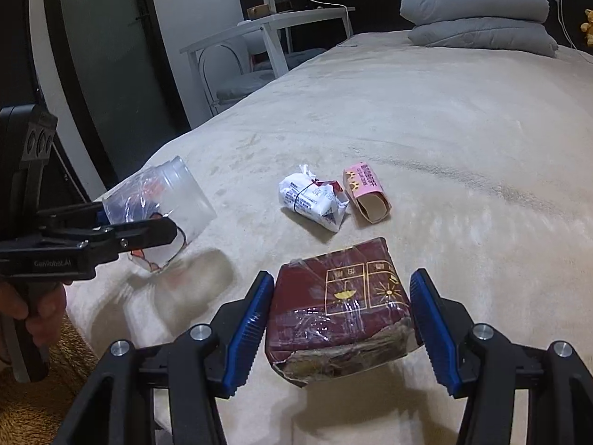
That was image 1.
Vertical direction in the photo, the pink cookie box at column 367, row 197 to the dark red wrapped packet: down.
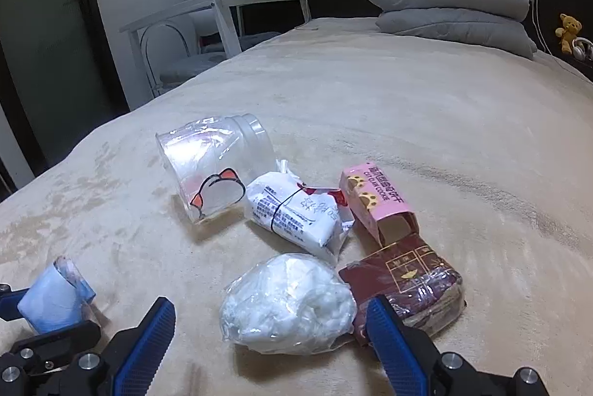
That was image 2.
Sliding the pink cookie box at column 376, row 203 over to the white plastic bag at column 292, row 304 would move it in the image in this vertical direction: down.
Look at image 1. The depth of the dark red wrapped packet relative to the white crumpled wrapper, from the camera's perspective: closer.
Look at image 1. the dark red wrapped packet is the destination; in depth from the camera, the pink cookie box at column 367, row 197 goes closer
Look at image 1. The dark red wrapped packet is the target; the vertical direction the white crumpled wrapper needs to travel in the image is down.
